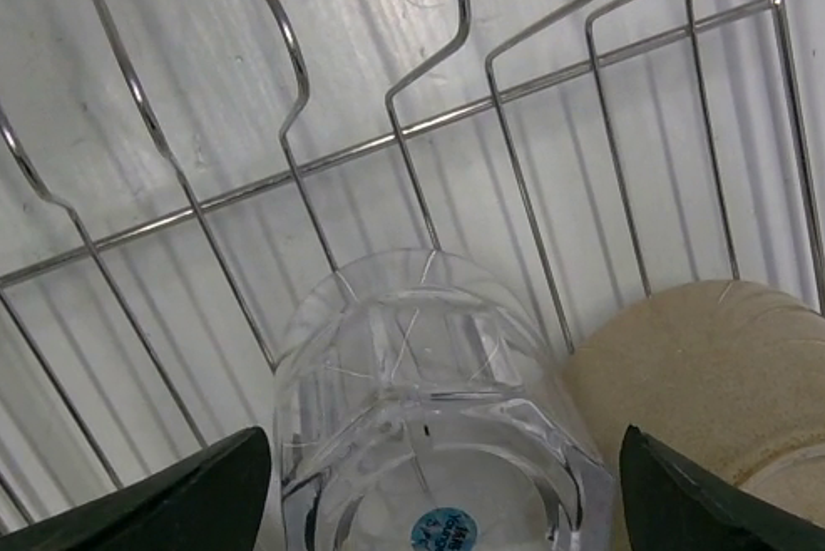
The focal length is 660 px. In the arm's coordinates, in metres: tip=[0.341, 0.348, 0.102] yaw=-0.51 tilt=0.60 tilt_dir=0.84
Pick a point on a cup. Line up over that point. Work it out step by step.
Cup: pixel (439, 469)
Spot straight below the gripper: (440, 446)
Gap right in the image ≈ -0.003 m
Gap up in the image ≈ 0.007 m (measured parallel to the ground, though from here the point appears below the landing spot)
Image right, in the arm's axes = (cos(yaw), sin(yaw)) = (cos(-0.51), sin(-0.51)) = (0.873, -0.488)
Image up, in the arm's axes = (-sin(yaw), cos(yaw)) = (0.488, 0.873)
Move = gap right * image right + gap up * image up = -0.003 * (0.873, -0.488) + 0.007 * (0.488, 0.873) = (0.001, 0.008) m
New position = tip + move = (0.341, 0.348) + (0.001, 0.008) = (0.342, 0.356) m
Length of the move = sqrt(0.001^2 + 0.008^2) = 0.008 m
Lined up already (within 0.02 m)? 0.008 < 0.02, so yes
